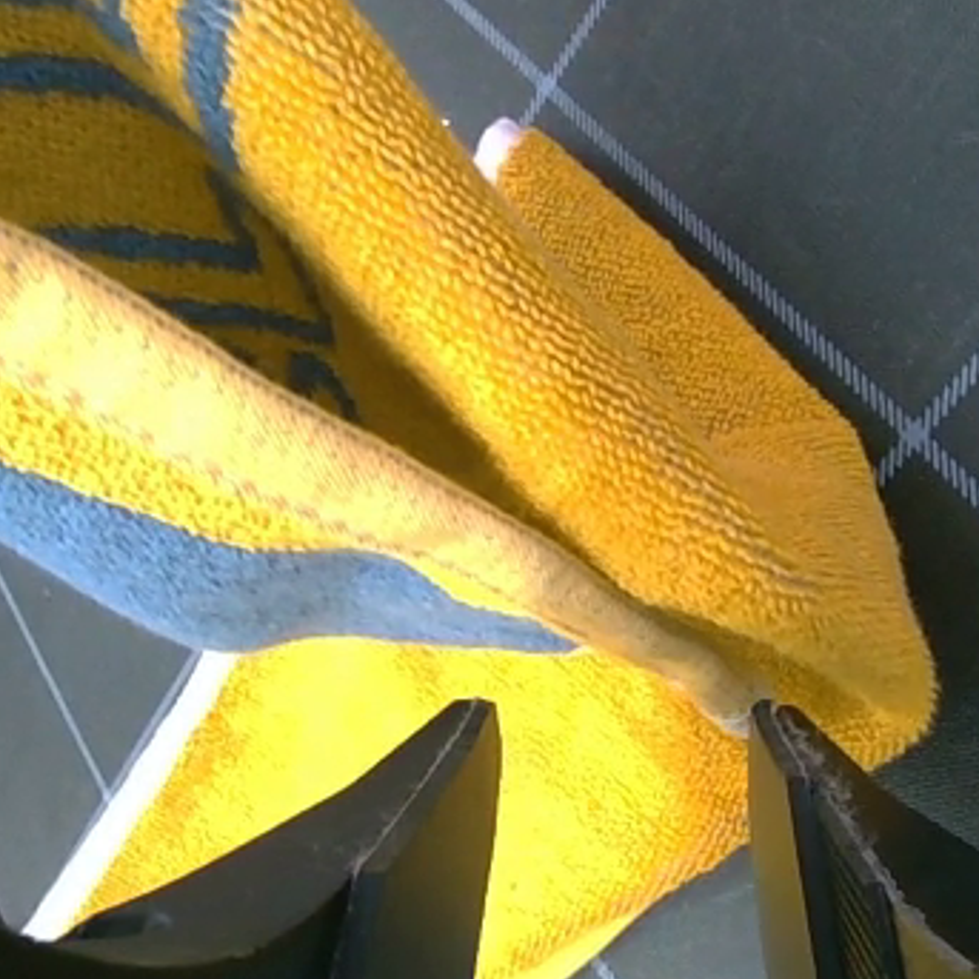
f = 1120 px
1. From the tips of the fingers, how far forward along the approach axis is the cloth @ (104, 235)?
16 mm
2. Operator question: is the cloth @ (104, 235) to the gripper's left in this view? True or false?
true
